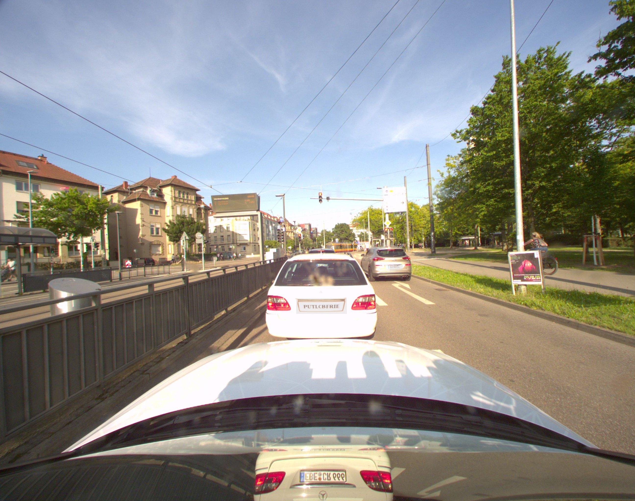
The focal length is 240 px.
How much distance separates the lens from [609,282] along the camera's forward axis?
6918 mm

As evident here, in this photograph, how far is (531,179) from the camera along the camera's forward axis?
12529 mm

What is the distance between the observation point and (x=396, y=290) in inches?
341

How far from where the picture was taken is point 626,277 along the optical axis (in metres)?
7.54

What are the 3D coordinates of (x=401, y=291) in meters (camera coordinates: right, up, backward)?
(2.83, -1.48, -8.42)

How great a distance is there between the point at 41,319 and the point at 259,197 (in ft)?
23.2

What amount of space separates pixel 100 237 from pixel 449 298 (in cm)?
4862

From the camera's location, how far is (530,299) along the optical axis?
5.84m

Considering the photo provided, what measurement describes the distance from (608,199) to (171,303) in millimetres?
16405

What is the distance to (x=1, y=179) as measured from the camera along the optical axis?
29.8 meters

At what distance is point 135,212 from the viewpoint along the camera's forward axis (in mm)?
44344

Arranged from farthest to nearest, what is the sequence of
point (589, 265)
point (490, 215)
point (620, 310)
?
point (490, 215), point (589, 265), point (620, 310)

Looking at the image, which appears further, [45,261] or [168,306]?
[45,261]

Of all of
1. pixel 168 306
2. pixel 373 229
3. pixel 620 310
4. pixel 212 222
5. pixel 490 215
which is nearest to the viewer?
pixel 168 306

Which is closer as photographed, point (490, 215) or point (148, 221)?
point (490, 215)

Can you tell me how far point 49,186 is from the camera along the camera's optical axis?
110 ft

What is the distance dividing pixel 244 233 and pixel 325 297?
7583cm

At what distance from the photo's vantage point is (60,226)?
27.5 meters

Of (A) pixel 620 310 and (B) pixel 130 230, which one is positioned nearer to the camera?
(A) pixel 620 310

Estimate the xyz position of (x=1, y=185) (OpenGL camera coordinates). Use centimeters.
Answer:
(-4014, 784, -2976)

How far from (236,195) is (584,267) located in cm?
1467

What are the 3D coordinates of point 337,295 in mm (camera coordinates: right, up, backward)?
(220, -658, -3391)

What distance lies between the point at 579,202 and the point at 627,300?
905 centimetres
